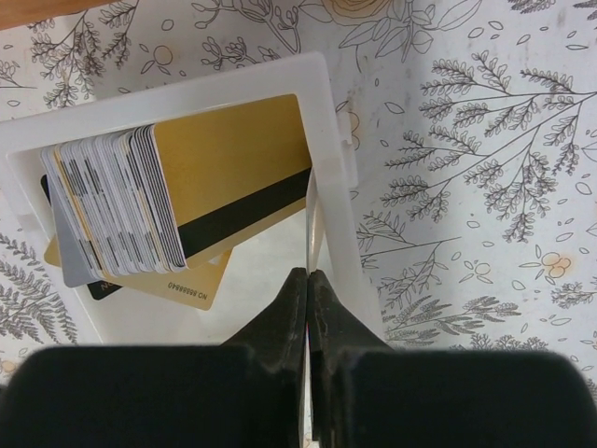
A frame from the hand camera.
measured depth of the spot at pixel (116, 211)	13.5 centimetres
the spot at pixel (98, 87) camera depth	20.4 centimetres
the spot at pixel (359, 195) observed depth	21.4 centimetres
excess range of the spot at pixel (403, 193) relative to the spot at pixel (256, 320)	11.6 centimetres
range the spot at pixel (98, 87) to the spot at pixel (375, 187)	14.9 centimetres
spatial distance the spot at pixel (116, 211) to the spot at pixel (498, 89)	17.3 centimetres
